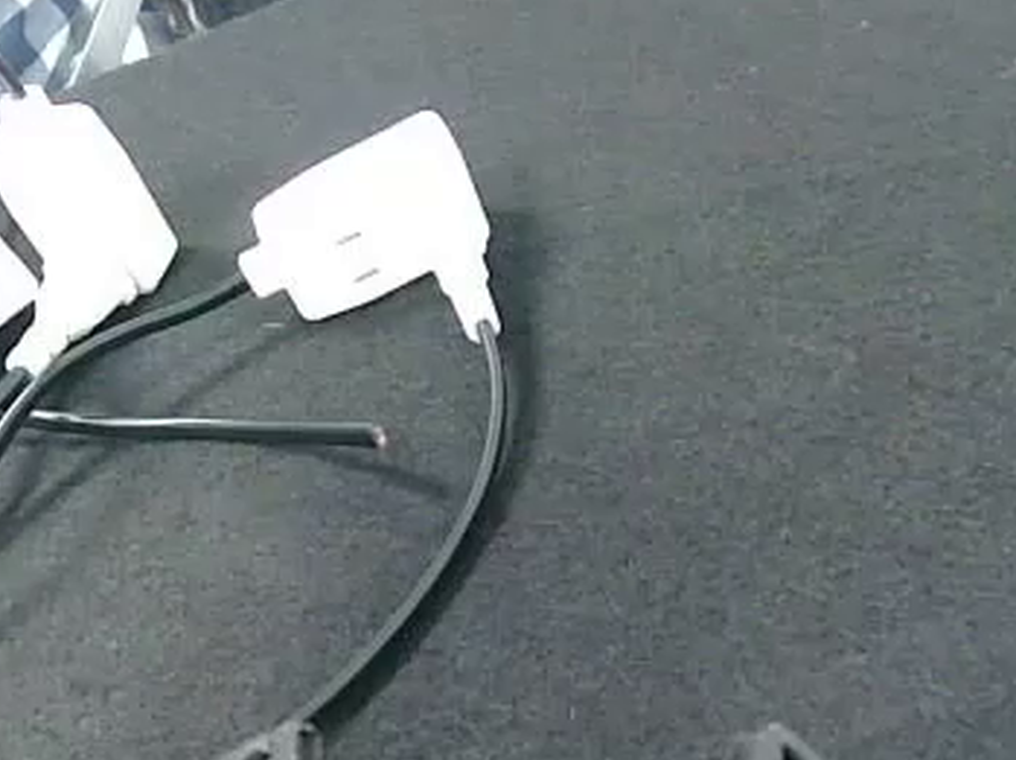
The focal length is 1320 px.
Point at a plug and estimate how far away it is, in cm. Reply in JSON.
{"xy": [382, 214], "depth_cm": 28.6}
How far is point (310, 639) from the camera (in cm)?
25.3
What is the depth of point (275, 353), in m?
0.305
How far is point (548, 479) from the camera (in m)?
0.254
